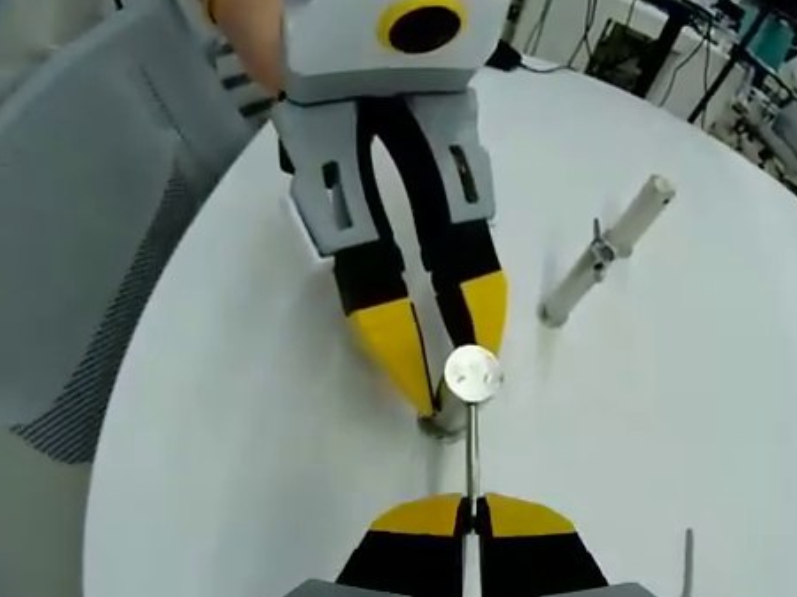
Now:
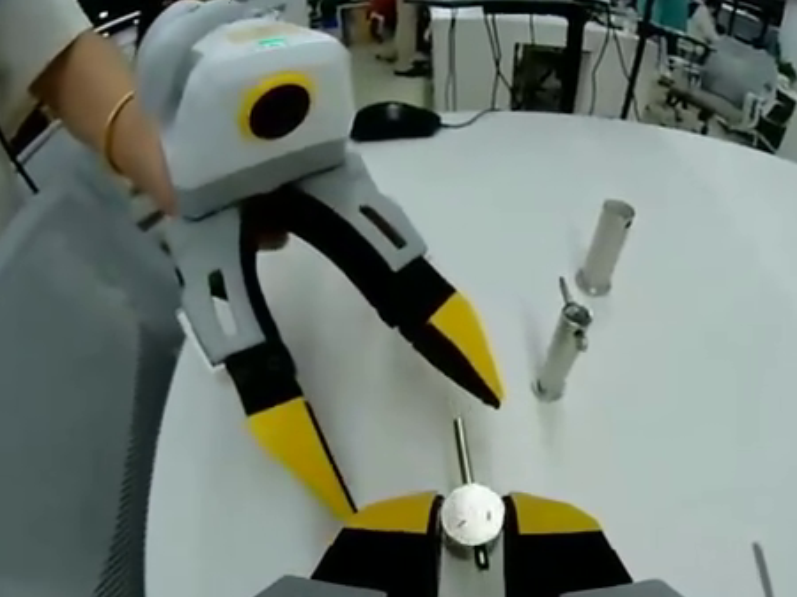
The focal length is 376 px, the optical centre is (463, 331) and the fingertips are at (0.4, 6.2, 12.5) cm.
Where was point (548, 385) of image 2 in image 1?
[553, 312]
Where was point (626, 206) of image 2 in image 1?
[669, 186]
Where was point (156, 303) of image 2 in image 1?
[206, 150]
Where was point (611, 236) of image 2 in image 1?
[647, 209]
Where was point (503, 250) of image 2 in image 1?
[547, 187]
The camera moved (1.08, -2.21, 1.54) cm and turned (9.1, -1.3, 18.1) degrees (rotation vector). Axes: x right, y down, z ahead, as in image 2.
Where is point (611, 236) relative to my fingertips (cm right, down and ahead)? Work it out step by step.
In image 1: (647, 209)
Lens distortion: too large to triangulate
Depth: about 20.5 cm
Right of the camera: about 8.7 cm
Down from the camera: about -5.6 cm
From the fingertips = (right, down, depth) - fingertips = (8.7, -5.6, 20.5) - (0.4, 6.2, 12.5) = (8.3, -11.8, 8.0) cm
Between the fingers? no
